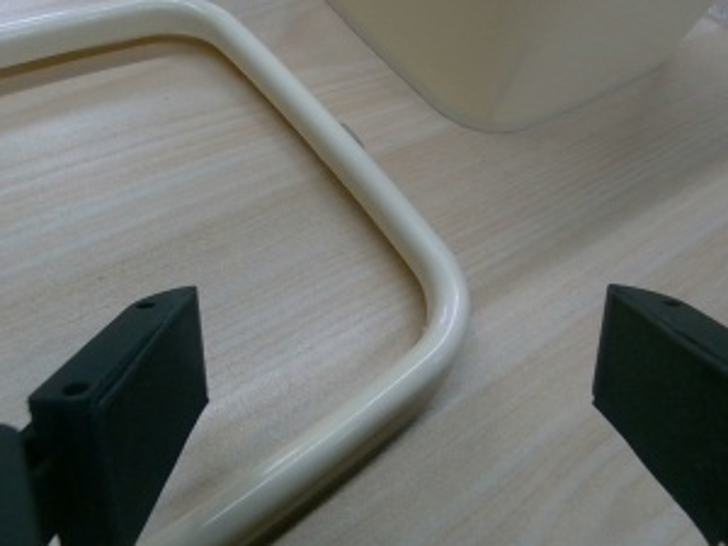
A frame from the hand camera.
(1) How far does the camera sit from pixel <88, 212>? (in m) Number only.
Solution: 0.144
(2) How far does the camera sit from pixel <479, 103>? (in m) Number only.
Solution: 0.181
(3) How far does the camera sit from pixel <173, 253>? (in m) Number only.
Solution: 0.142
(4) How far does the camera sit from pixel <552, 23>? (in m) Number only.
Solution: 0.153
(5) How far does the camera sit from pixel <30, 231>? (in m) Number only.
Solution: 0.137
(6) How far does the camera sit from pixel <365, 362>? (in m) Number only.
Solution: 0.136
